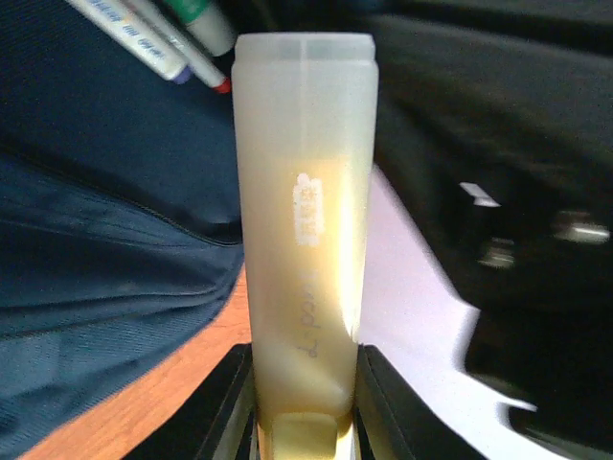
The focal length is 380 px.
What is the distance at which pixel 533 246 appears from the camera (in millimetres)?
72

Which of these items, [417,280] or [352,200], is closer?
[352,200]

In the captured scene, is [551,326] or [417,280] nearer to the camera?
[551,326]

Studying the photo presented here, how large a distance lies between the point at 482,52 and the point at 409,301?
1.995 feet

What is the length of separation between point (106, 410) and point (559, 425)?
0.299 meters

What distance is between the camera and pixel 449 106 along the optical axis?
0.064 metres

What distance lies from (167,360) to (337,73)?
331mm

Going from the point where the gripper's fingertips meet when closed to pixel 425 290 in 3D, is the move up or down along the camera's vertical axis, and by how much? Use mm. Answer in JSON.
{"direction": "down", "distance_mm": 62}

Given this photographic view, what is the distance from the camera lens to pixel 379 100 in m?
0.075

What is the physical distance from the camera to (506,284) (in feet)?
0.260

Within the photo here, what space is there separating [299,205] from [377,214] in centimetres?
58.6

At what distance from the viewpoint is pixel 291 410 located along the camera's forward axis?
0.263 ft

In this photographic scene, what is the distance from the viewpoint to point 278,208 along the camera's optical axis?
0.067 metres

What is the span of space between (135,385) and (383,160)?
0.980 ft

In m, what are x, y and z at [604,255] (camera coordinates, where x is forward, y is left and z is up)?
(0.063, -0.051, -0.004)

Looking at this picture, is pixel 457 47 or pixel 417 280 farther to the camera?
pixel 417 280

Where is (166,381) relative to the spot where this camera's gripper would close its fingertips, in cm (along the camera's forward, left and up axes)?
(23.8, 12.3, -10.0)

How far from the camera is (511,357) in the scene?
80mm

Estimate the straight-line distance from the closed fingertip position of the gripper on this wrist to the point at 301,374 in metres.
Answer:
0.018

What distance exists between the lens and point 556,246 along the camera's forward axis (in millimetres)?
69

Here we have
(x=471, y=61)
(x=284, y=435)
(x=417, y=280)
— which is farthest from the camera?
(x=417, y=280)

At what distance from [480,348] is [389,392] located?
0.117 feet

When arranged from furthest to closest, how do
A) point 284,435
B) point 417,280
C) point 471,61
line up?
1. point 417,280
2. point 284,435
3. point 471,61

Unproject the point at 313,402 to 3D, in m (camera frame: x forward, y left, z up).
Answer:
(0.079, -0.002, -0.036)

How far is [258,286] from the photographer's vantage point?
0.246ft

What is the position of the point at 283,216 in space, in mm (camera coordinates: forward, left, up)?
(67, 4, 3)

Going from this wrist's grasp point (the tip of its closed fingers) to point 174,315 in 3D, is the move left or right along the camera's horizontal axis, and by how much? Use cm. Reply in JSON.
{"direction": "left", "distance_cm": 8.1}
